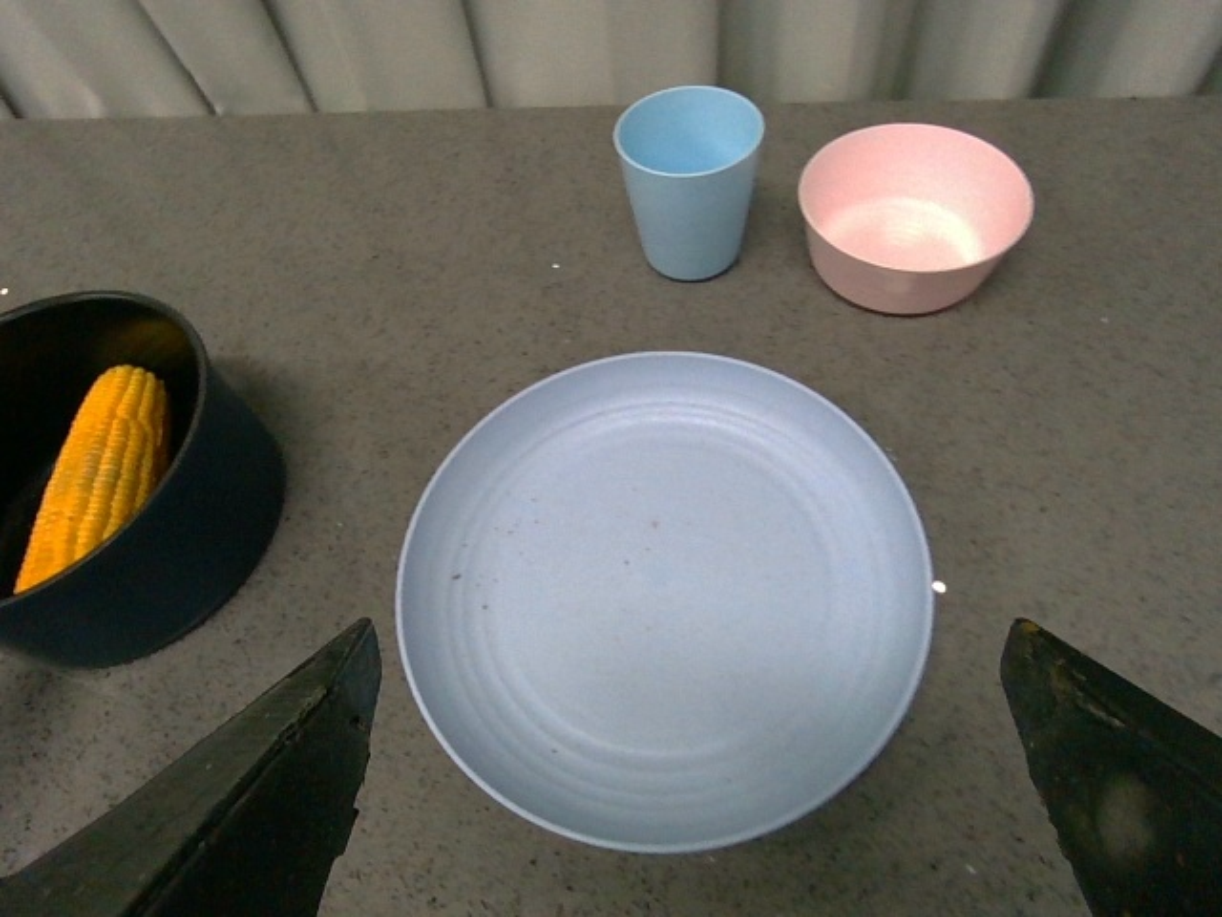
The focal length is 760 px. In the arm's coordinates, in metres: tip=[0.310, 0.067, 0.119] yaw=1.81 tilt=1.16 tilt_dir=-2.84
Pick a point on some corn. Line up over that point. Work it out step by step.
Corn: pixel (111, 459)
Where the gripper would land: (711, 881)
Error right in the picture ≈ -0.272 m
Error up in the picture ≈ 0.171 m
Picture right, in the arm's axes = (cos(yaw), sin(yaw)) = (cos(1.81), sin(1.81)) = (-0.237, 0.972)
Picture up, in the arm's axes = (-sin(yaw), cos(yaw)) = (-0.972, -0.237)
Move = error right × picture right + error up × picture up = -0.272 × (-0.237, 0.972) + 0.171 × (-0.972, -0.237) = (-0.102, -0.305) m
Target = tip + move = (0.310, 0.067) + (-0.102, -0.305) = (0.208, -0.238) m
Length of the move = √((-0.102)² + (-0.305)²) = 0.322 m
Lined up before moving (within 0.02 m)? 0.322 ≥ 0.02, so no
